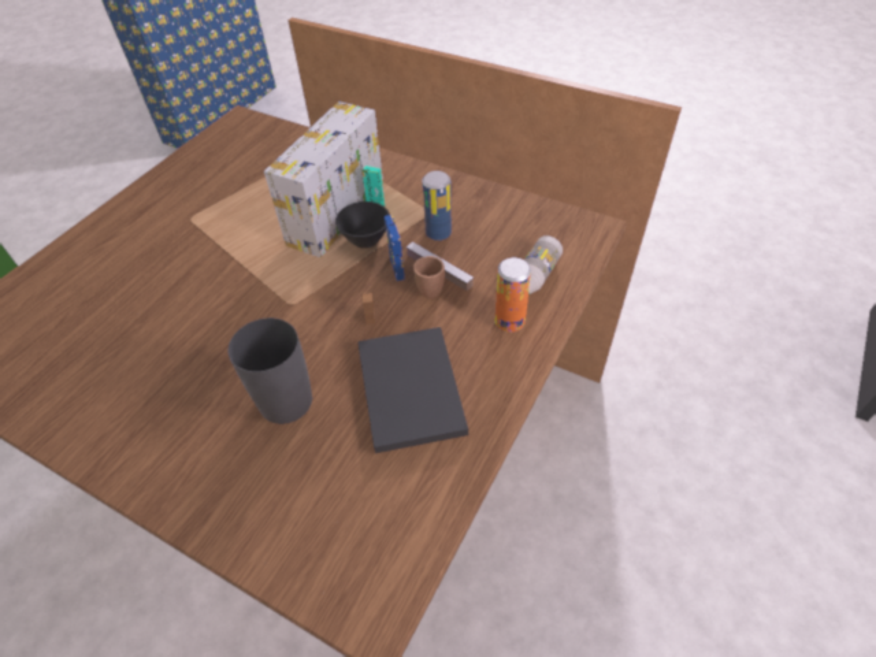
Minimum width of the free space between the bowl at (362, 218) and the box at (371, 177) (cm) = 1.5
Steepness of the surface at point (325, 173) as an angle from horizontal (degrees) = 89
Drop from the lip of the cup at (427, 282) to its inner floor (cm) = 6.0
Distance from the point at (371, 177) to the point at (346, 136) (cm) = 9.0
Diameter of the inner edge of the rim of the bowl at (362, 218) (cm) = 9.9
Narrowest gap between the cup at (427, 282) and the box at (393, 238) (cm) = 3.0
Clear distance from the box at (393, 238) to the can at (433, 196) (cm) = 7.5
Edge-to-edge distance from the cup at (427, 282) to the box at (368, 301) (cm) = 8.7
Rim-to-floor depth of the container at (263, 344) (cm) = 14.1
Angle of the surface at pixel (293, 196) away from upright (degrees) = 0
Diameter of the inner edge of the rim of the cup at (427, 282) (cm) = 4.8
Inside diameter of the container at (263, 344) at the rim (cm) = 9.7
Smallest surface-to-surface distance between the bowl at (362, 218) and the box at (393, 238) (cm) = 1.6
